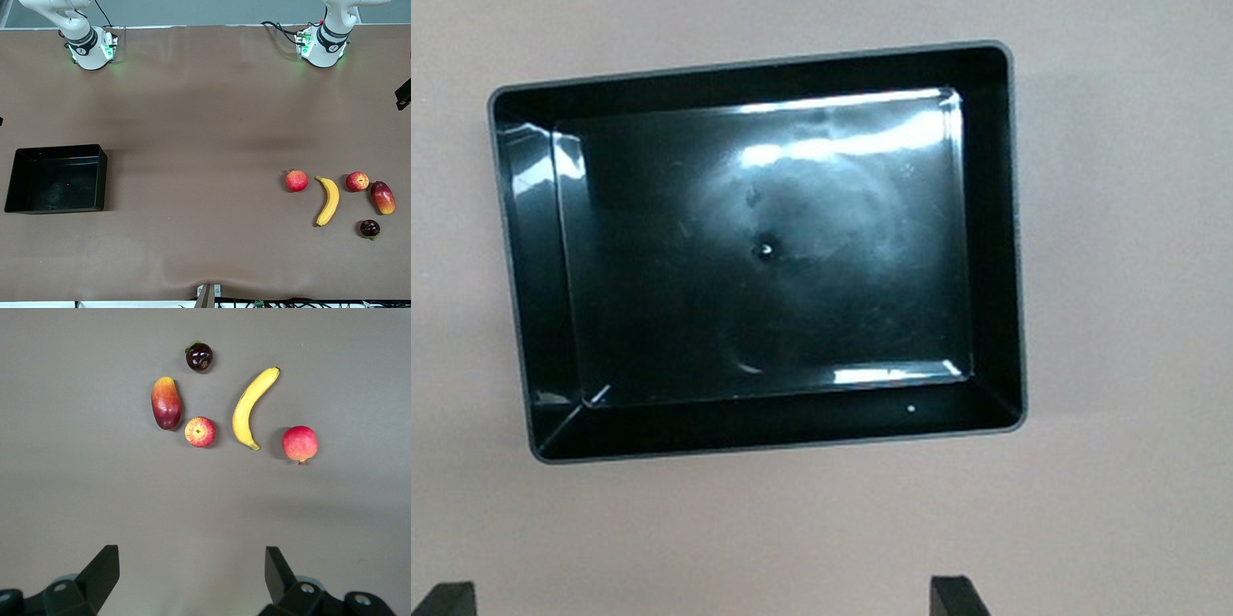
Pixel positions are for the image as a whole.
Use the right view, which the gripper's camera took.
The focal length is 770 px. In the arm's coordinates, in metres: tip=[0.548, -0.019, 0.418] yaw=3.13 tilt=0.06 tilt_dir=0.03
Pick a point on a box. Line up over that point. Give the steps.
Box: at (761, 269)
Spot straight below the gripper: (772, 324)
Error right in the image ~ -0.008 m
Error up in the image ~ 0.043 m
Image right, in the arm's axes = (cos(yaw), sin(yaw)) = (cos(3.13), sin(3.13)) = (-1.000, 0.012)
Image up, in the arm's axes = (-sin(yaw), cos(yaw)) = (-0.012, -1.000)
Move = error right * image right + error up * image up = -0.008 * (-1.000, 0.012) + 0.043 * (-0.012, -1.000) = (0.007, -0.043) m
Target = tip + move = (0.548, -0.019) + (0.007, -0.043) = (0.555, -0.062) m
Length of the move = sqrt(0.007**2 + (-0.043)**2) = 0.044 m
Lined up before the move (within 0.02 m)? 0.044 >= 0.02, so no
